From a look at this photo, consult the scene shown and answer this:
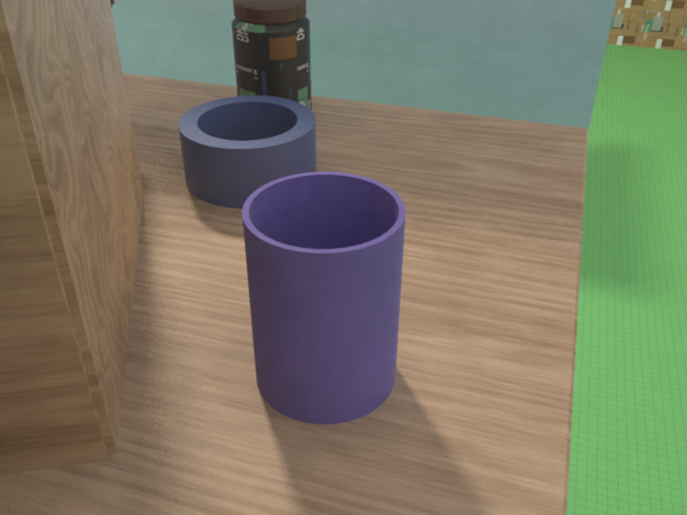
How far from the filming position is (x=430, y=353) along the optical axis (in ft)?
1.267

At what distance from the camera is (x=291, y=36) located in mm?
595

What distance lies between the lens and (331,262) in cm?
29.0

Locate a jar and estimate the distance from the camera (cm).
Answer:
(273,49), 59.6 cm

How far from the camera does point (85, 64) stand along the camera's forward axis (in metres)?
0.347

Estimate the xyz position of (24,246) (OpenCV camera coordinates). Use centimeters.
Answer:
(-11.6, -0.4, 25.7)

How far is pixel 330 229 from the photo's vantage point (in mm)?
364

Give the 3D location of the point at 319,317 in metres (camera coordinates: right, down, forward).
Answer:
(-0.010, 0.026, 0.306)

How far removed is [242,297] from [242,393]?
8.2 centimetres

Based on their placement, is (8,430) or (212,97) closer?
(8,430)

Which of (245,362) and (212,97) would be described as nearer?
(245,362)

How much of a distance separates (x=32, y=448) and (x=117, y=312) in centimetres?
8.2

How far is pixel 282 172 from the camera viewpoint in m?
0.512

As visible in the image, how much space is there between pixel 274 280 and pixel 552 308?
7.69 inches

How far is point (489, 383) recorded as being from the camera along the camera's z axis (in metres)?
0.367

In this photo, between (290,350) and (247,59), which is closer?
(290,350)

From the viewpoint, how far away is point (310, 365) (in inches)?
12.68

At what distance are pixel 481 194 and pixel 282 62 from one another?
20.8 cm
